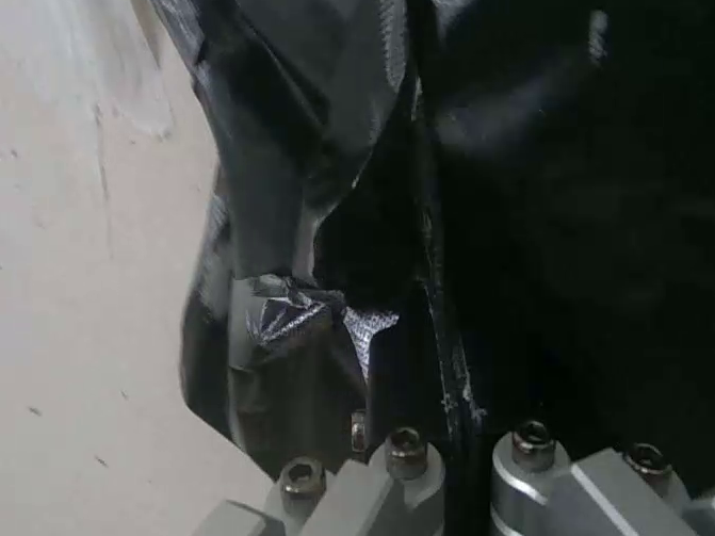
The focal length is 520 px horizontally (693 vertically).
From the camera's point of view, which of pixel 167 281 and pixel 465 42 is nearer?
pixel 465 42

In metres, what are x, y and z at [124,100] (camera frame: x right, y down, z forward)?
(-0.074, -0.039, 0.170)

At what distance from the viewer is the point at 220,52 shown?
121 millimetres

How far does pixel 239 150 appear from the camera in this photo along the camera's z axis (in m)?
0.128

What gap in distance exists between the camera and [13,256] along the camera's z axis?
0.663 ft

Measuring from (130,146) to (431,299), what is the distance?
0.368 ft

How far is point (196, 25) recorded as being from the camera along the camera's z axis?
12.1 cm

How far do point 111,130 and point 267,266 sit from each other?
7.9cm

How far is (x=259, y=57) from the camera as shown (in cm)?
12.1

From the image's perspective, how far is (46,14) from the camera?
16.4cm

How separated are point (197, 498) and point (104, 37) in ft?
0.546

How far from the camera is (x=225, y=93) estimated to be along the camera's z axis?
0.408 feet

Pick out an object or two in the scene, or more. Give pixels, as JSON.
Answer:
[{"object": "trash bag", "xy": [326, 231]}]

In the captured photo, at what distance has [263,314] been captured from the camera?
136mm

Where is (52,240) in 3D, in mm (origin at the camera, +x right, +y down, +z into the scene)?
(-112, -7, 196)

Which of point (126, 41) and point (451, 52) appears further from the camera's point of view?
point (126, 41)
